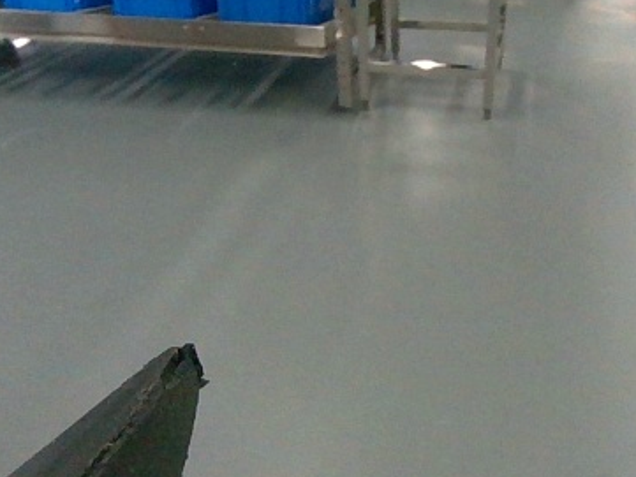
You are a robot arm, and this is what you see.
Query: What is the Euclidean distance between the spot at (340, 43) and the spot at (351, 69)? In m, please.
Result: 0.1 m.
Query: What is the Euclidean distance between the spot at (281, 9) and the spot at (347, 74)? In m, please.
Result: 0.3 m.
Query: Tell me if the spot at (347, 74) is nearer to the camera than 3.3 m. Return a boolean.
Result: True
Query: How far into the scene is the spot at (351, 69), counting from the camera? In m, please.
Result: 2.6 m.
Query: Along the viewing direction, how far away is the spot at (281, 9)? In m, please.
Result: 2.4 m.
